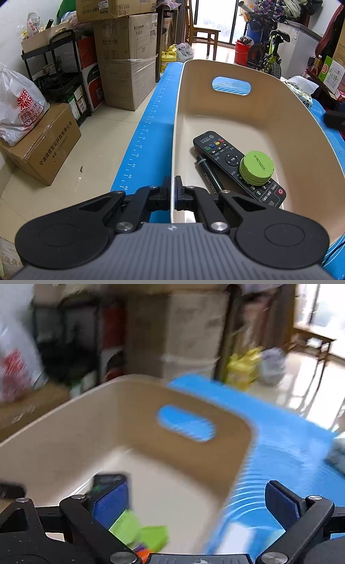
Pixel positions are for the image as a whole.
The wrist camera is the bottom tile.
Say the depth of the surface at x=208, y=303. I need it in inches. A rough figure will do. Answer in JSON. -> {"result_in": 40}
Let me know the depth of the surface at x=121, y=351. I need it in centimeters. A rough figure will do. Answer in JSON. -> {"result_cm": 117}
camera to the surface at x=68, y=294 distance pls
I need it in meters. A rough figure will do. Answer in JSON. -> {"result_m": 0.84}
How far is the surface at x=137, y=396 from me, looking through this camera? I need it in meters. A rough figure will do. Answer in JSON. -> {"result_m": 0.36}
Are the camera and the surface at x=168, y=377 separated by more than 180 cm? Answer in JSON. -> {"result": false}
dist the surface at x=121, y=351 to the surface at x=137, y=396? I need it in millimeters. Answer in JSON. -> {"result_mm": 891}
